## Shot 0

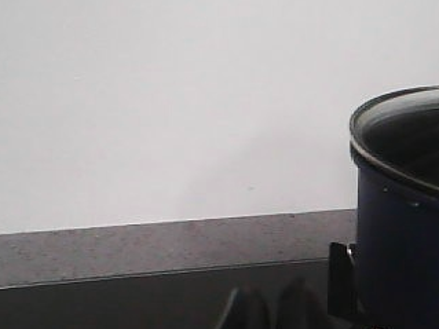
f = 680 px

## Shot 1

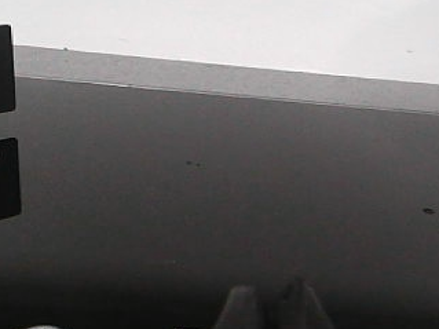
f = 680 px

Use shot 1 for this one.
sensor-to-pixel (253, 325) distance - 9.3 cm
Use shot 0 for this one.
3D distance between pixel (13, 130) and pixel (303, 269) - 25.3 cm
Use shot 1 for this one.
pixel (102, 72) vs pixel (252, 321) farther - pixel (102, 72)
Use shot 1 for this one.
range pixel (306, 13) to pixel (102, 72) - 17.0 cm
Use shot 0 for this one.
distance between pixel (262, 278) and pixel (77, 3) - 25.0 cm
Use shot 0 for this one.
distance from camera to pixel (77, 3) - 52.3 cm
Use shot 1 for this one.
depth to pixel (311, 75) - 56.4 cm
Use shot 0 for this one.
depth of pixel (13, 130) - 55.3 cm
